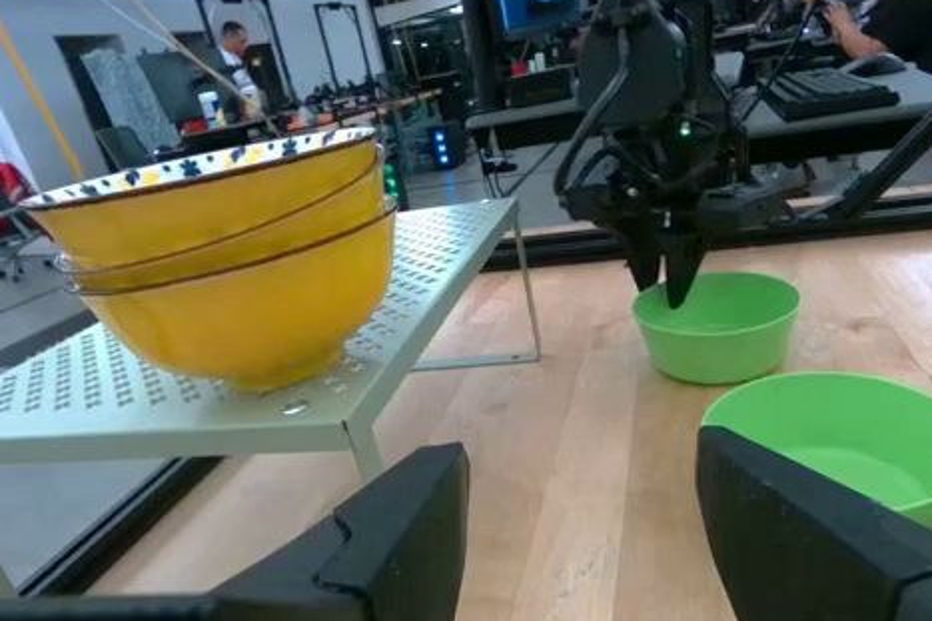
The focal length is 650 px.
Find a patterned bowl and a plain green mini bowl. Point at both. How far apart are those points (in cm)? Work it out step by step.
Patterned bowl: at (136, 214), depth: about 18.2 cm
Plain green mini bowl: at (877, 434), depth: about 34.1 cm
Difference across the image: about 31.1 cm
Depth difference = 34.1 - 18.2 = 15.9 cm
Straight-line distance = sqrt(difference across the image^2 + depth difference^2) = sqrt(31.1^2 + 15.9^2) = 34.9 cm
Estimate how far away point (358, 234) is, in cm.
21.7
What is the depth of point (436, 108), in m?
4.544
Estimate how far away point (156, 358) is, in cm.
21.7
